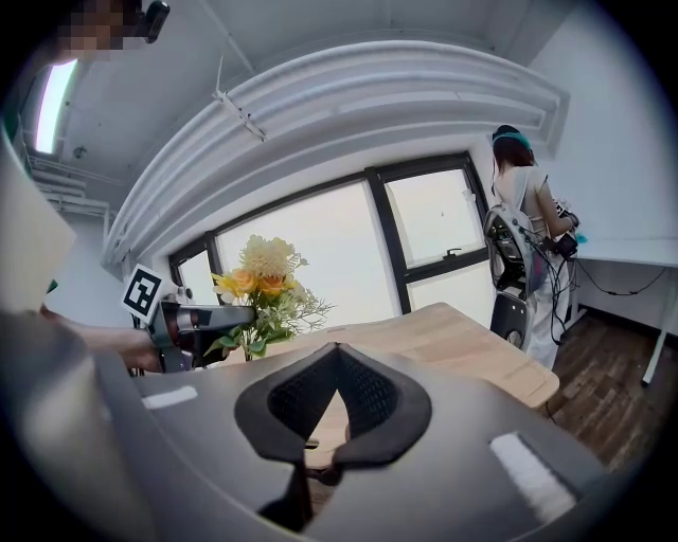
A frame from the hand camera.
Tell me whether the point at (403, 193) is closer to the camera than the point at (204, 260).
Yes

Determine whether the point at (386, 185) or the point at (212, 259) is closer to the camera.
The point at (386, 185)

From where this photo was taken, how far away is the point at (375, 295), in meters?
1.28 meters

